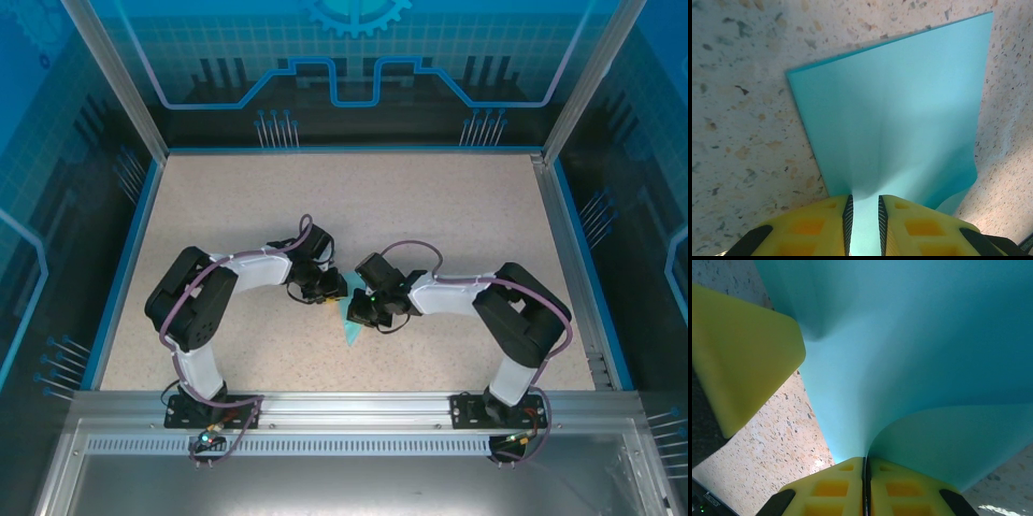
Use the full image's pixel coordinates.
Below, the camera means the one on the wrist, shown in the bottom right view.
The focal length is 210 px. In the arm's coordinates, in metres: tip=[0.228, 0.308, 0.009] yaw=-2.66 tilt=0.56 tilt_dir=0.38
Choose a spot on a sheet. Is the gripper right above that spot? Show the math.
Sheet: pixel (915, 340)
Going straight down, the gripper lands at: (869, 463)
Offset right in the image: about 0.018 m
Offset up in the image: about 0.057 m
Image right, in the arm's axes = (cos(yaw), sin(yaw)) = (cos(-2.66), sin(-2.66)) = (-0.886, -0.463)
Image up, in the arm's axes = (-sin(yaw), cos(yaw)) = (0.463, -0.886)
Move = offset right * image right + offset up * image up = 0.018 * (-0.886, -0.463) + 0.057 * (0.463, -0.886) = (0.010, -0.059) m
Target = tip + move = (0.228, 0.308) + (0.010, -0.059) = (0.238, 0.249) m
Distance to move = sqrt(0.010^2 + (-0.059)^2) = 0.060 m
Lined up (within 0.02 m)? 0.060 >= 0.02, so no
